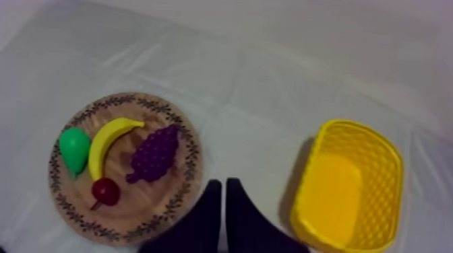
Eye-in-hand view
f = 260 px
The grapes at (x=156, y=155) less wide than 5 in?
yes
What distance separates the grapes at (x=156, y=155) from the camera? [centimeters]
41.0 cm
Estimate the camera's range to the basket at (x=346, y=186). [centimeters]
46.8 cm
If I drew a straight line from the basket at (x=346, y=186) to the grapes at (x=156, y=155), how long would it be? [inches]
14.1 in
